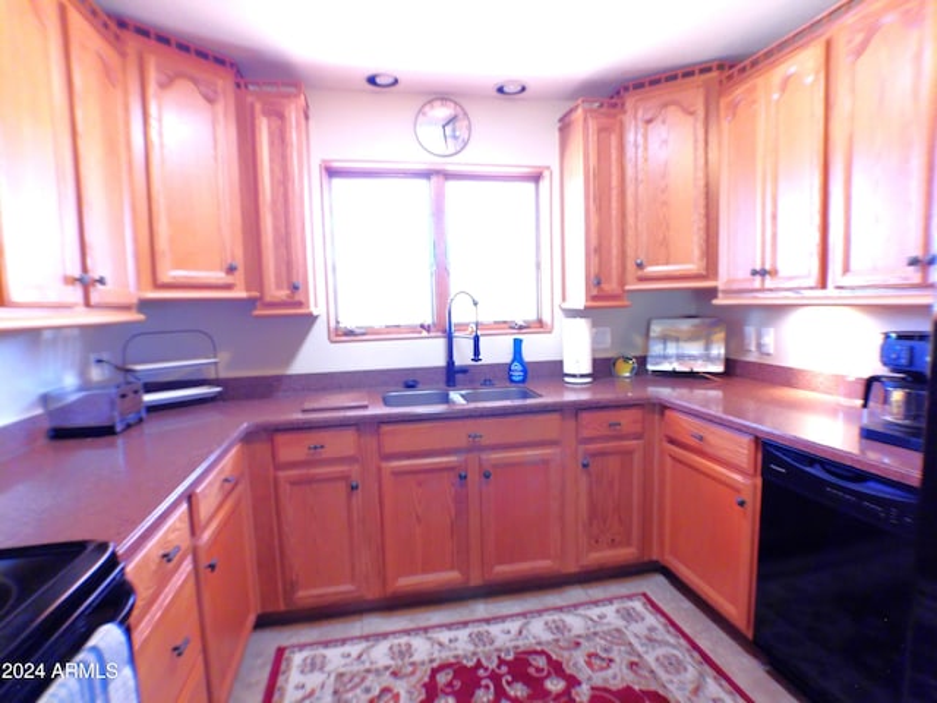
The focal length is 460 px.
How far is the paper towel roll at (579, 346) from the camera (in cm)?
241.4
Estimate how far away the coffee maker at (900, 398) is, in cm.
136.1
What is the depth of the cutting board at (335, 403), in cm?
210.7
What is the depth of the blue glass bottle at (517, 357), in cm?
249.6
